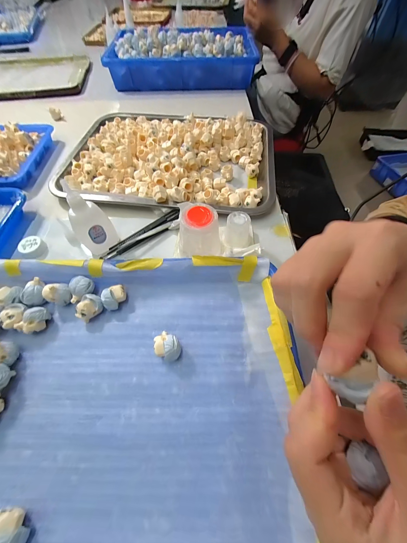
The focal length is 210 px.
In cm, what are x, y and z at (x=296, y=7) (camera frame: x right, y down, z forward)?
(31.9, -90.2, 73.0)

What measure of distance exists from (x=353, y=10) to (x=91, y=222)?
0.91m

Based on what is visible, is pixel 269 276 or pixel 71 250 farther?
pixel 71 250

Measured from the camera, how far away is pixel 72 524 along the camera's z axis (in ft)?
0.51

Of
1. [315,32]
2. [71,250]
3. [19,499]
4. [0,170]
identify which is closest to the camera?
[19,499]

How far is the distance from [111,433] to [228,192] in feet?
1.04

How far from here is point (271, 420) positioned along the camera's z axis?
18.1 cm

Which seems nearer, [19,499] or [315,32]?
[19,499]

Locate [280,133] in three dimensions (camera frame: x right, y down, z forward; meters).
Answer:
(0.327, -0.586, 0.907)

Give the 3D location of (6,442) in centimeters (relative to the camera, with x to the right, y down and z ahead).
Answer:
(-17.0, 14.7, 18.2)

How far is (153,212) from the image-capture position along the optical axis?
1.061 feet

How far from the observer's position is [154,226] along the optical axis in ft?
0.98

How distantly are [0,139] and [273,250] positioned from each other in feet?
1.60

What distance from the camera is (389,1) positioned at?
144.7cm

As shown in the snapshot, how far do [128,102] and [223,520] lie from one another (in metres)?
0.74

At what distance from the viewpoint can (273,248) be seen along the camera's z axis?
0.29 meters

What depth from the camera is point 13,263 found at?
0.25m

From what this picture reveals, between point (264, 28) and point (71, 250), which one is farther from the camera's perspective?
point (264, 28)

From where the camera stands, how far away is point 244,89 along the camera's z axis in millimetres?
540

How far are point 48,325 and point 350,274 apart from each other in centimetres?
28.1

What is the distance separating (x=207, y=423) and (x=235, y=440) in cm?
2.7

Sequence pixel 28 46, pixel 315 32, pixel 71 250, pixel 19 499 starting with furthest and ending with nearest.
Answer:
pixel 28 46, pixel 315 32, pixel 71 250, pixel 19 499

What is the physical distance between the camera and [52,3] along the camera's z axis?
0.95 m
